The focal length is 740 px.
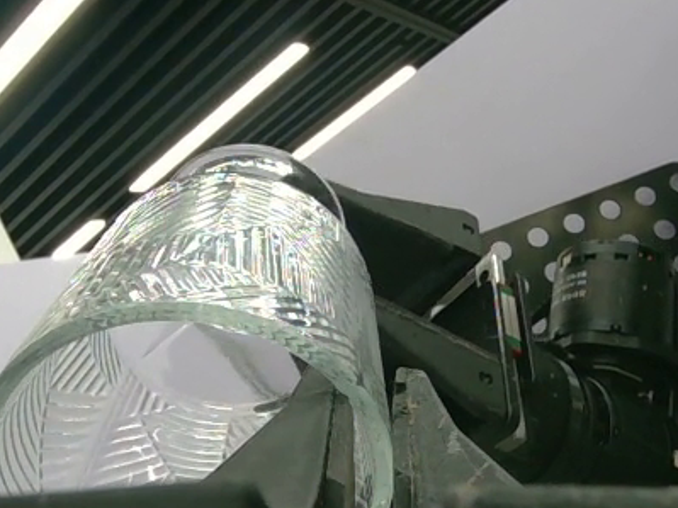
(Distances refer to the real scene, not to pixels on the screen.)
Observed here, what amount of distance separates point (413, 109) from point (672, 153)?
0.33 meters

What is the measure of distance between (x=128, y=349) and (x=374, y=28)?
355.3cm

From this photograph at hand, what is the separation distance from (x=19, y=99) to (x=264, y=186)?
9.135ft

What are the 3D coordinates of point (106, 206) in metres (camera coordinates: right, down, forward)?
(-1.133, -0.229, 3.711)

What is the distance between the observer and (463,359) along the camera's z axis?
0.23 metres

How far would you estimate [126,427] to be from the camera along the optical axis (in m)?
0.16

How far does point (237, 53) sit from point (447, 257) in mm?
3006

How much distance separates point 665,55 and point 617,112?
79 mm

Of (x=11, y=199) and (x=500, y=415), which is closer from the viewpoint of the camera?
(x=500, y=415)

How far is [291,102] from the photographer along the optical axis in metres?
3.79

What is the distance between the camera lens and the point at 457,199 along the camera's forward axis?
3.028 feet

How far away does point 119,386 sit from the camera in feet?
0.53

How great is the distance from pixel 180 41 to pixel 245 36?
297 mm

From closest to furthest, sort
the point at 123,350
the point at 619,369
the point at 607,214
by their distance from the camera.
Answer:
the point at 123,350
the point at 619,369
the point at 607,214

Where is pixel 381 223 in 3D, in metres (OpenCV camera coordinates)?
(0.015, -0.010, 0.249)

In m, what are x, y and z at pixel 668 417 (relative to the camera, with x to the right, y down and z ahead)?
(0.146, 0.072, 0.310)

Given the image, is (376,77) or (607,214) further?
(376,77)

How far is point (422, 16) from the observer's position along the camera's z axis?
3666mm

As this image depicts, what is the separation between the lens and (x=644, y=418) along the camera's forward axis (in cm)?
30.2

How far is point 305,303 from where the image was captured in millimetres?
126

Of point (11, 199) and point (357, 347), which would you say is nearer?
point (357, 347)

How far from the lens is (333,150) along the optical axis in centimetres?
102.1

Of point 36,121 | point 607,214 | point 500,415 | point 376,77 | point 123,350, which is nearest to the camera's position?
point 123,350
